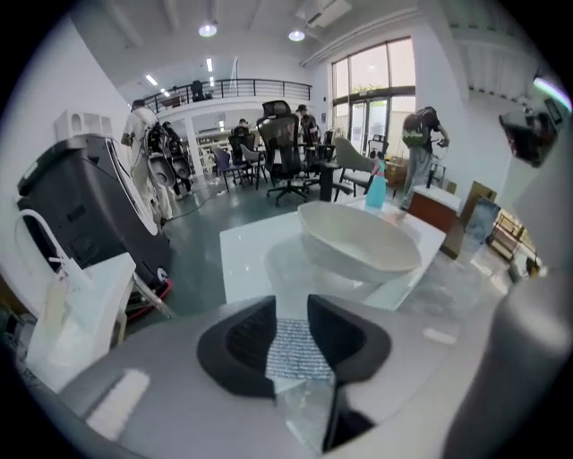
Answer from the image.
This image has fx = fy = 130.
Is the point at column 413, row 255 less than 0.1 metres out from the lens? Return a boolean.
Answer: False
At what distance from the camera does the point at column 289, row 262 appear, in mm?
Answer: The distance from the camera to the point at column 289, row 262 is 314 millimetres.
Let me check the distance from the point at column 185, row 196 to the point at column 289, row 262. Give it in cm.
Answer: Taking depth into account, the point at column 185, row 196 and the point at column 289, row 262 are 327.0 centimetres apart.
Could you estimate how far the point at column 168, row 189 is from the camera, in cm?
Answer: Measured from the camera, the point at column 168, row 189 is 251.7 centimetres away.
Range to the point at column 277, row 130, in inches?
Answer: The point at column 277, row 130 is at a depth of 50.3 inches.
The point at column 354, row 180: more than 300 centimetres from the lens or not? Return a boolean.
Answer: False
